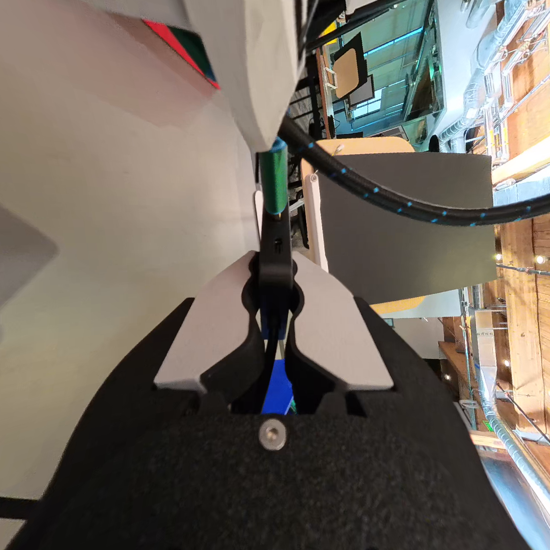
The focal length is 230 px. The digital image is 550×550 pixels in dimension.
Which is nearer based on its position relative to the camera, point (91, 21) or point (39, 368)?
point (39, 368)

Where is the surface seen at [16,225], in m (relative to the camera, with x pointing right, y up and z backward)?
(-0.169, 0.032, -0.151)

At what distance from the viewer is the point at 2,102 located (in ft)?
0.494

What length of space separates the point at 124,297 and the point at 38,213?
0.085m

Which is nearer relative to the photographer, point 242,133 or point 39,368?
point 242,133

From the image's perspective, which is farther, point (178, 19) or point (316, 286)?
point (316, 286)

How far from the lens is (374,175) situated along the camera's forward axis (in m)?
0.440

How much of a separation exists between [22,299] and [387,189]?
0.721 feet

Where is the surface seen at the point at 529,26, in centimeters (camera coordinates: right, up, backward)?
(337.1, 329.5, -306.0)

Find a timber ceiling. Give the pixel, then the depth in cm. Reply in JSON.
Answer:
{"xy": [524, 283], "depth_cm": 400.1}

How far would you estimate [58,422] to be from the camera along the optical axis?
0.523 feet

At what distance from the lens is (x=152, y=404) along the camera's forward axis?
58 mm

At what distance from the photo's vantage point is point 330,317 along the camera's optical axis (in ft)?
0.276

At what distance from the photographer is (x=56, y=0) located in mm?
185

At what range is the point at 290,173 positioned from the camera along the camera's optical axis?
9.403 ft

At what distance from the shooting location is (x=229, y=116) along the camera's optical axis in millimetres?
426

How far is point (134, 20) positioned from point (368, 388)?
1.334 feet

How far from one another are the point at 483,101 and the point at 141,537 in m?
5.834
